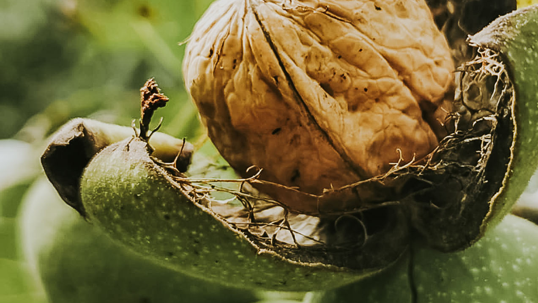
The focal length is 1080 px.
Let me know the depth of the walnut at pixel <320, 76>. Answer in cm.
13.6 centimeters.
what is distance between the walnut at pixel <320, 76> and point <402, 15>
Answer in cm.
1.5 centimeters.
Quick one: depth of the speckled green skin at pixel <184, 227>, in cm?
12.0 centimeters.
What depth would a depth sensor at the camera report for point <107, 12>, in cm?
26.9 centimeters.
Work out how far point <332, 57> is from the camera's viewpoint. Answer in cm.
13.7 centimeters.
